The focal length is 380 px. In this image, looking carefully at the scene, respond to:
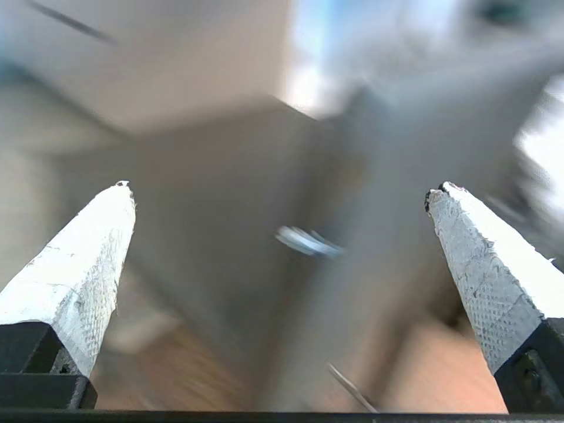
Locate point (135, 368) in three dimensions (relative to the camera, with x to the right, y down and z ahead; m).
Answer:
(-0.328, 0.350, 0.820)

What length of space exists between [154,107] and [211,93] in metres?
0.29

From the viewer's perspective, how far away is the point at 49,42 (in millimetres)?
1489

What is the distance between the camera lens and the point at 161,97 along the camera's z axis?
114.9 centimetres

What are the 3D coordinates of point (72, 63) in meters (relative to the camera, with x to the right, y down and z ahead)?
(-0.822, -0.580, 1.428)

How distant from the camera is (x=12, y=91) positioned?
179.3 centimetres

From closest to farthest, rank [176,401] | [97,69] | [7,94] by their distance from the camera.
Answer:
[176,401]
[97,69]
[7,94]

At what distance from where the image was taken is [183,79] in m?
1.05

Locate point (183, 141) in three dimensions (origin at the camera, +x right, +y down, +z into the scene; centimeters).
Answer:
(-14.0, -9.9, 53.0)

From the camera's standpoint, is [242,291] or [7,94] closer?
[242,291]

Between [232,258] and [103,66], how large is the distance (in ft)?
4.05

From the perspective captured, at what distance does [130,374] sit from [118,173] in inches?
21.98

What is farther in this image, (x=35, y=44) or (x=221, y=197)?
(x=35, y=44)

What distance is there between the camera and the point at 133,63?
3.870ft

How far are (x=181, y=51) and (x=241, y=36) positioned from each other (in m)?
0.23

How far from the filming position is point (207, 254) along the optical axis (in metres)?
0.36

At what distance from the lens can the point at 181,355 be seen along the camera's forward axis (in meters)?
0.87

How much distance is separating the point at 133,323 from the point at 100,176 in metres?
0.59

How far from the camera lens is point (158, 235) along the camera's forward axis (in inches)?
14.30

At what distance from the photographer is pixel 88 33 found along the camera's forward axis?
1277 mm

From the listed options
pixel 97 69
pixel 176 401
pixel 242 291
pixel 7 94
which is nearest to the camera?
pixel 242 291

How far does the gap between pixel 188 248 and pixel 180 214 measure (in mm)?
53
